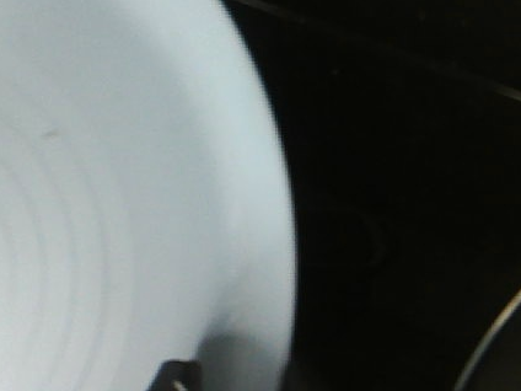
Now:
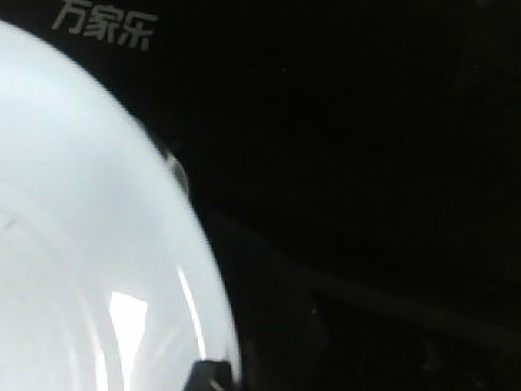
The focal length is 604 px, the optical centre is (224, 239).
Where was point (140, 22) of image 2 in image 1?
out of view
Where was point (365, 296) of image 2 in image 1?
out of view
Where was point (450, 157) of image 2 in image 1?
out of view
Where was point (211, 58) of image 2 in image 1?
out of view
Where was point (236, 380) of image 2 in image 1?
on the gripper
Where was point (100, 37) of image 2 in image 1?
out of view
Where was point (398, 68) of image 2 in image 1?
out of view
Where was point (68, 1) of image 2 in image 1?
out of view
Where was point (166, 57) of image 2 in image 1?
out of view
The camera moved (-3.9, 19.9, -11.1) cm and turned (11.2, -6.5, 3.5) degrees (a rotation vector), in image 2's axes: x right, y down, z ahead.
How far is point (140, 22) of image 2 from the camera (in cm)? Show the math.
In image 1: out of view, so can't triangulate
Depth by eye ~ 24.3 cm
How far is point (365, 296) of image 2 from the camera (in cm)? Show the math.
In image 1: out of view, so can't triangulate
Depth by eye ~ 20.2 cm
